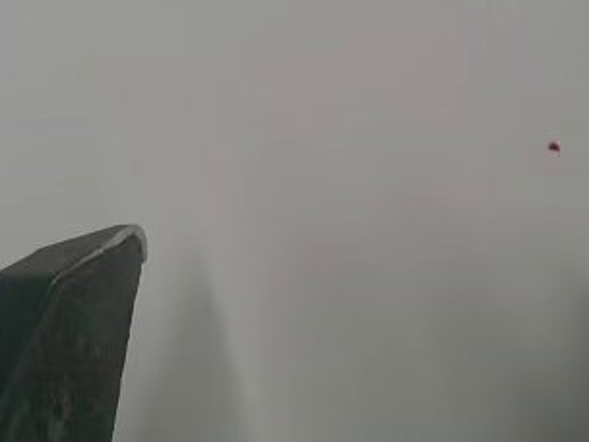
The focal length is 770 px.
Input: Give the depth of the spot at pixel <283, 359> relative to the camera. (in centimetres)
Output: 11.7 centimetres.
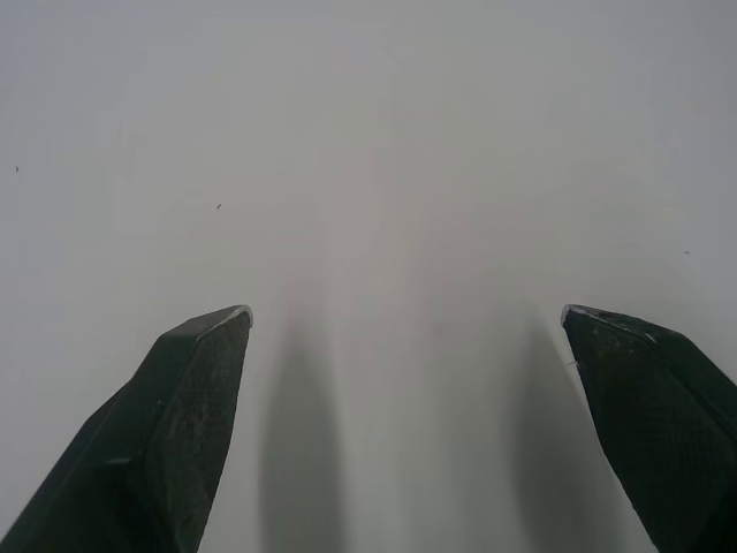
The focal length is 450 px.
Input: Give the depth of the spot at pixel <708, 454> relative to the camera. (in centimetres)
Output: 6.0 centimetres.
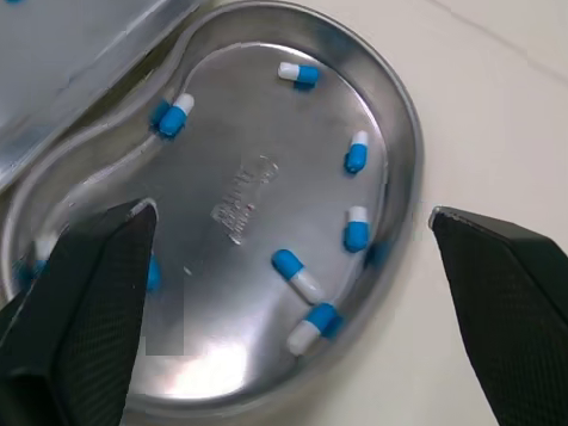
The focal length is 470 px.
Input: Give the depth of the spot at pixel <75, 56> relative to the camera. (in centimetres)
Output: 19.6 centimetres.
